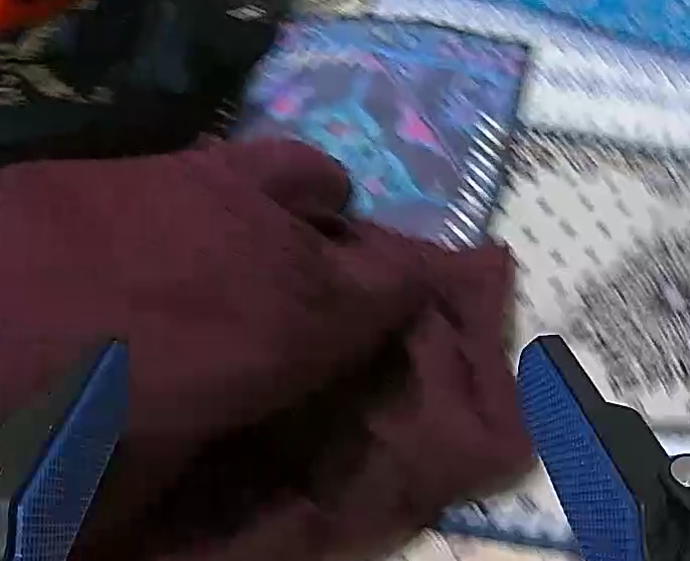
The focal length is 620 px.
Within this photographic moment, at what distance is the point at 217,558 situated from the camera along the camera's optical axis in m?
0.193

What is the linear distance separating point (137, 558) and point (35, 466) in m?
0.143

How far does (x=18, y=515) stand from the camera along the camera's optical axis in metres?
0.066

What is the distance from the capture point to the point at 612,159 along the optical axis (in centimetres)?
34.9

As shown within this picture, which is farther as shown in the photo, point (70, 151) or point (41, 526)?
point (70, 151)

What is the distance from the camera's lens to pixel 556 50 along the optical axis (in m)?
0.394

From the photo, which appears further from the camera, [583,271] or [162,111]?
[162,111]

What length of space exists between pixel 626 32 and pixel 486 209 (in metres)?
0.208

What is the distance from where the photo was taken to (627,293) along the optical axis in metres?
0.269

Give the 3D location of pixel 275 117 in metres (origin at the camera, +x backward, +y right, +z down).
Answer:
(-0.399, -0.046, -0.107)

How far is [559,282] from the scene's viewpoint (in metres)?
0.308

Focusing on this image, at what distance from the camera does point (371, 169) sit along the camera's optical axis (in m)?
0.364

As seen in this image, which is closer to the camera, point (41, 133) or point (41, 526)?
point (41, 526)

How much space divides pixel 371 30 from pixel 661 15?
24.3 cm

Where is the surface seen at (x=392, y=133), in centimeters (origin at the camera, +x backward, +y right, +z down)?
(-37.6, 3.0, -9.0)

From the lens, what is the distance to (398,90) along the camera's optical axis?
0.389m

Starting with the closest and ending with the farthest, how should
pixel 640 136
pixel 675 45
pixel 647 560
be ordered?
pixel 647 560
pixel 640 136
pixel 675 45

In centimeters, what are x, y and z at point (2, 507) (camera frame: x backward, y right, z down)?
(-6.6, -4.2, 3.0)

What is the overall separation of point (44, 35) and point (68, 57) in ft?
0.068

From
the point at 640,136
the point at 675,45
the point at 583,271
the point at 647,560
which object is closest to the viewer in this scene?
the point at 647,560

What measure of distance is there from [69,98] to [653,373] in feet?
1.158

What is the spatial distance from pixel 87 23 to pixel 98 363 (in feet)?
0.954

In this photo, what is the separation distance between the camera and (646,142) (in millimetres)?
351
